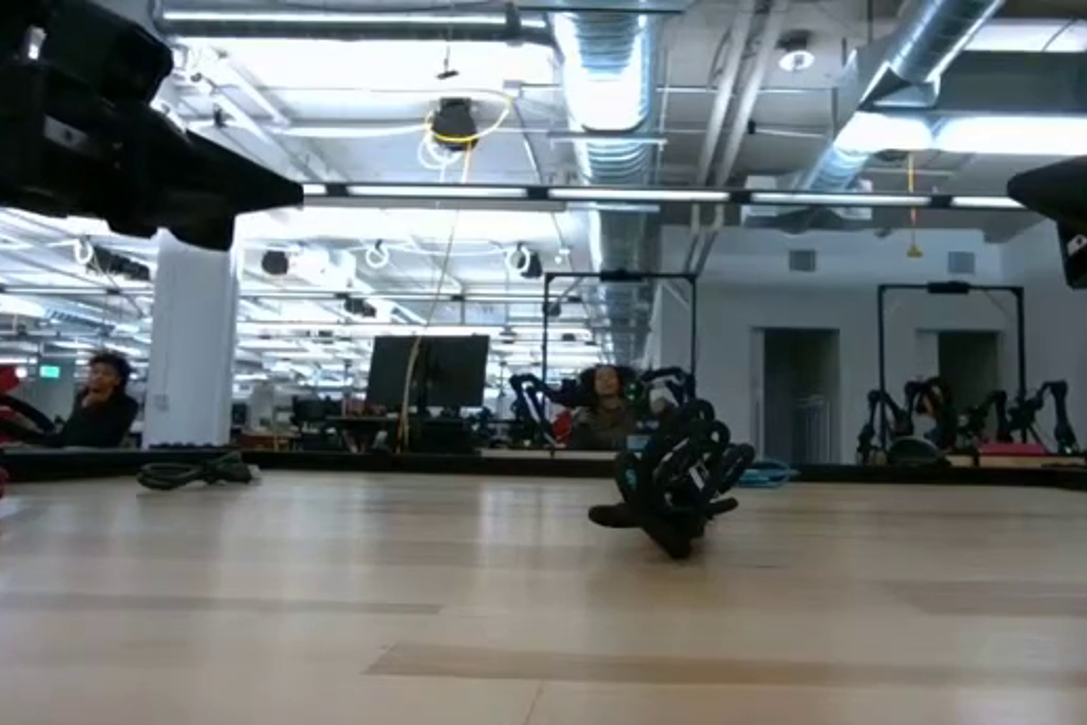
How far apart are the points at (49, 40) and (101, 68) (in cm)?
2.5
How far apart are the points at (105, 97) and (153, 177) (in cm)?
5.6
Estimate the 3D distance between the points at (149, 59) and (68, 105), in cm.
5.8
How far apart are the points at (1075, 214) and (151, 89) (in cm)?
53.4
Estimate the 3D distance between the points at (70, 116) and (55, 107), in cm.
3.3
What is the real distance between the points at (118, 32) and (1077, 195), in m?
0.511
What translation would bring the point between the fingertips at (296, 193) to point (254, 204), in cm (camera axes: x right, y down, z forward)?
-1.8, 0.9, -1.1
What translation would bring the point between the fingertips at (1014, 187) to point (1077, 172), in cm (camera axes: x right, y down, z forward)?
2.5, -0.4, -1.5
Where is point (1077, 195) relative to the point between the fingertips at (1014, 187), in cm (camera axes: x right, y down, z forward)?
2.4, 0.9, -1.8
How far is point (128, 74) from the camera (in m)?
0.374
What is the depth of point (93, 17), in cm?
34.9
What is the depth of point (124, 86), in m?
0.376
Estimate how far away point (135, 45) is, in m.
0.369
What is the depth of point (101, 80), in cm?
35.8
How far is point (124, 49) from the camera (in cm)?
36.3
